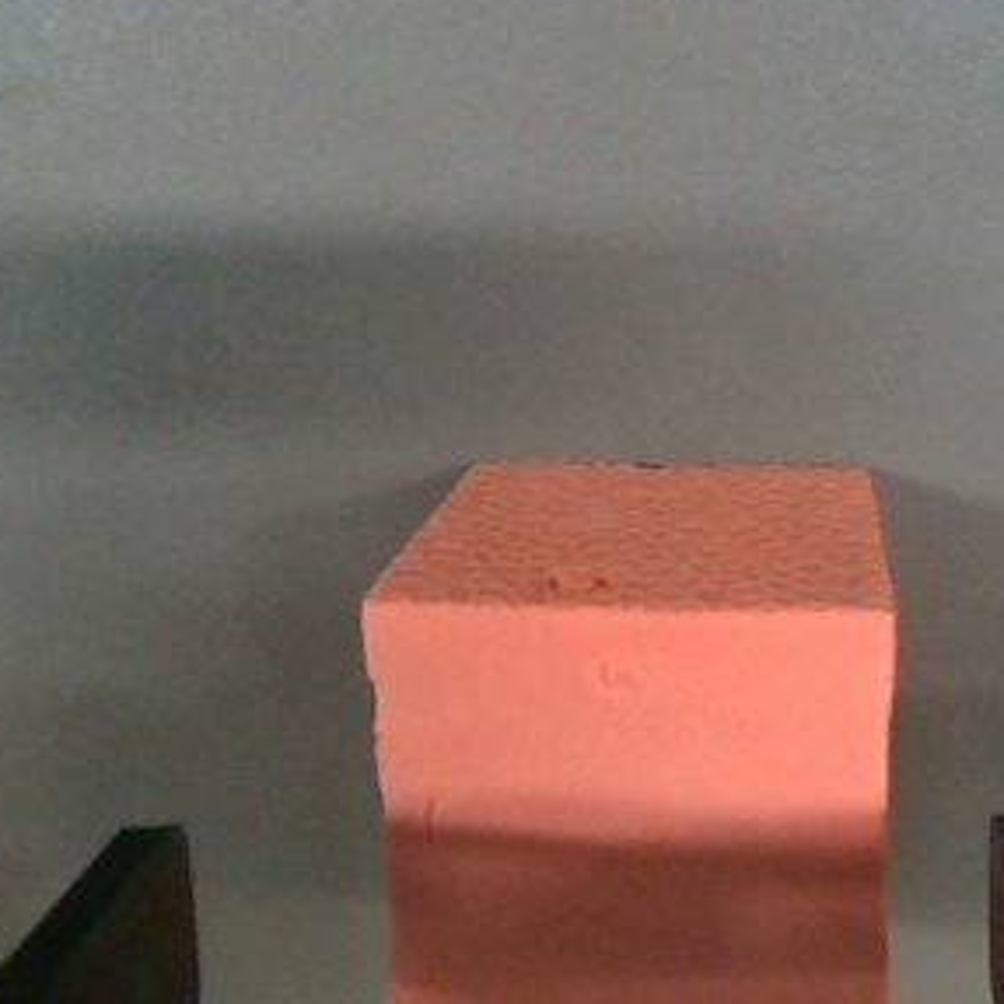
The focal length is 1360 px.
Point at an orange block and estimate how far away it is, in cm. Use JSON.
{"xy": [631, 662], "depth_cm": 14.8}
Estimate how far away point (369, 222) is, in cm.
20.3
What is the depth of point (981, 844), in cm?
21.0
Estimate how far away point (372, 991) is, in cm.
22.2
